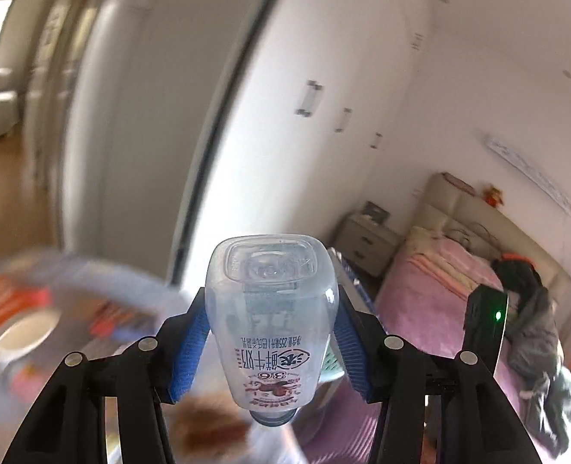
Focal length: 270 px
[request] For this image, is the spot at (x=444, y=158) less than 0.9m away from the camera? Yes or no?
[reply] No.
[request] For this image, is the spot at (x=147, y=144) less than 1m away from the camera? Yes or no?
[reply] Yes.
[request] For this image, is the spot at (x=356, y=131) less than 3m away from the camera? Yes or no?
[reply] Yes.
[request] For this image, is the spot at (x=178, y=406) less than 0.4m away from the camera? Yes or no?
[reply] Yes.
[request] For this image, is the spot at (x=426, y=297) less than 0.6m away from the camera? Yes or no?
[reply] No.
